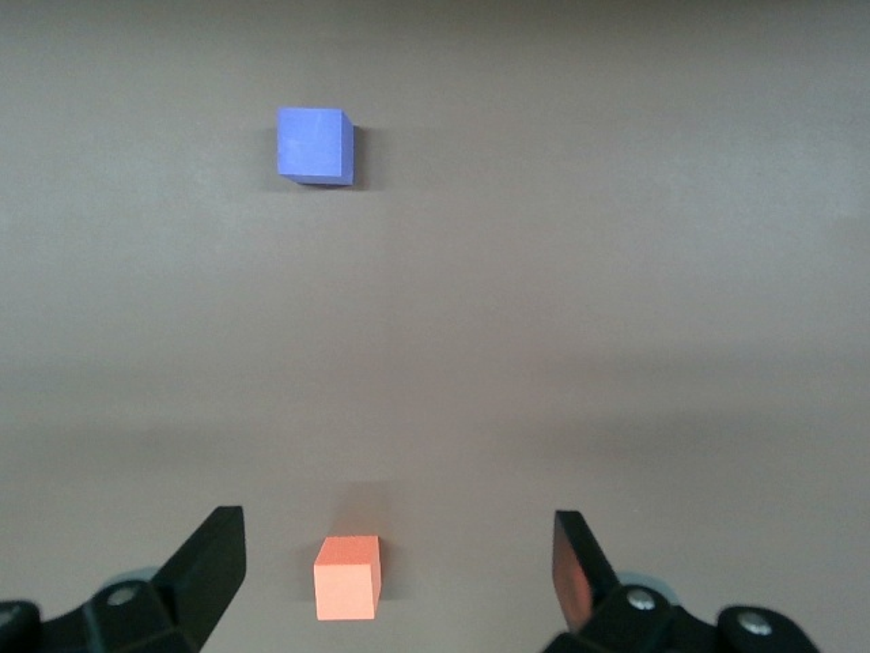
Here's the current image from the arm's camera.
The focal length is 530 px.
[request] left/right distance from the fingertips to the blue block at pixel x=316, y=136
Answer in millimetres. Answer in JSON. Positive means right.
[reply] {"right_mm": -98}
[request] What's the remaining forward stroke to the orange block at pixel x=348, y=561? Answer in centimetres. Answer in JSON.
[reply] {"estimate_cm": 37.1}
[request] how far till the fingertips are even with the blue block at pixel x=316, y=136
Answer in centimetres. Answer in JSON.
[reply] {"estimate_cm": 34.4}
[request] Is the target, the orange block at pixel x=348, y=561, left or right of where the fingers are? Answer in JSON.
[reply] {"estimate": "left"}
